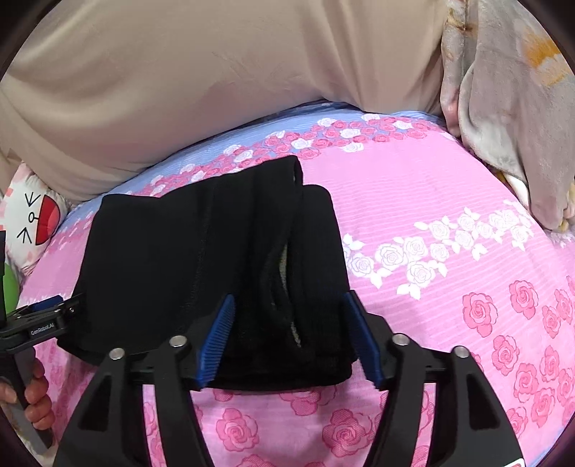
What's the range from the camera to the spot at <238, 242>? Answer in a sentence.
In this image, the depth of the spot at <238, 242> is roughly 154 mm.
Estimate the distance from the camera to the spot at <358, 376>. Answer in a sentence.
In this image, the depth of the spot at <358, 376> is roughly 113 mm.
The spot at <187, 88> or the spot at <162, 309>, farther from camera? Answer in a sentence.
Of the spot at <187, 88> and the spot at <162, 309>, the more remote from the camera is the spot at <187, 88>.
Which object lies further away from the lens, the spot at <428, 234> or the spot at <314, 388>? Answer in a sentence.
Between the spot at <428, 234> and the spot at <314, 388>, the more distant from the lens is the spot at <428, 234>.
Looking at this photo, what's the depth of the spot at <143, 89>? Answer in a sentence.
Looking through the camera, the spot at <143, 89> is about 271 mm away.
